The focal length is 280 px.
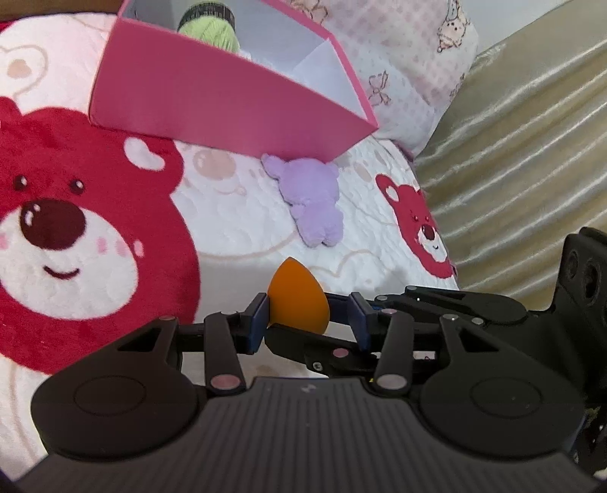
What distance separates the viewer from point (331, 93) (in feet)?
1.164

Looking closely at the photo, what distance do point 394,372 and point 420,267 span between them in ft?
1.398

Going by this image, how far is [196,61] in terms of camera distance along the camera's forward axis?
0.533ft

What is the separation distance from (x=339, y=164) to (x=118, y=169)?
0.308 metres

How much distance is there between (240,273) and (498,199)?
0.801 meters

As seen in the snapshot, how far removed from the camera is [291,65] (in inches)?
15.91

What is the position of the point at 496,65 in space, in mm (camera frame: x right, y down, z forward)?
(645, -569, 667)

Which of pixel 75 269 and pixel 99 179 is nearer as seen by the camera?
pixel 75 269

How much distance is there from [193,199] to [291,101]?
0.398 feet

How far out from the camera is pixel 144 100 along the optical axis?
179mm

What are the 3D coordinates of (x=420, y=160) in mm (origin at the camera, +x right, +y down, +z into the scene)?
(405, -259, 925)

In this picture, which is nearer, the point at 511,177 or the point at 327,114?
the point at 327,114

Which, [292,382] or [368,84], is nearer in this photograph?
[292,382]

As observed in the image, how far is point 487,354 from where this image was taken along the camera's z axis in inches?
2.43

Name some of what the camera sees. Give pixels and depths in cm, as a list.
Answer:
- blanket [235, 227]: 25.0 cm

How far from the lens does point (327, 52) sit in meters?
0.362

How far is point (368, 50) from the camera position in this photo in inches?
16.37

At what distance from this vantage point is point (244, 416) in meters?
0.049
